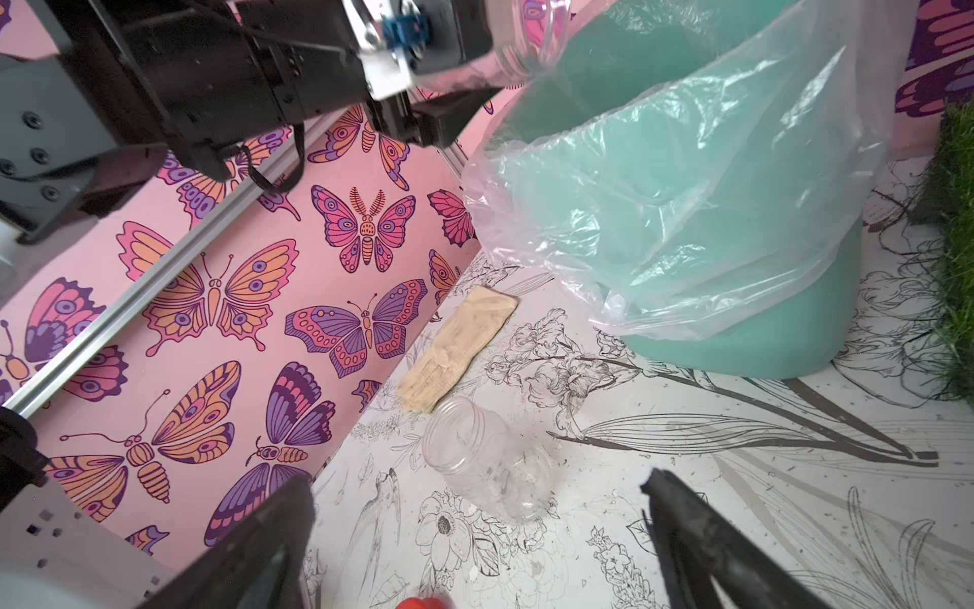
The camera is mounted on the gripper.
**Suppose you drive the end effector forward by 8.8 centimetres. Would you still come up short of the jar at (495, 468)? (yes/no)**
yes

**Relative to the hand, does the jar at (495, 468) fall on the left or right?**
right

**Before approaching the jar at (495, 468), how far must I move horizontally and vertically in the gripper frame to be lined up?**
right: 1.2 centimetres, down: 16.4 centimetres

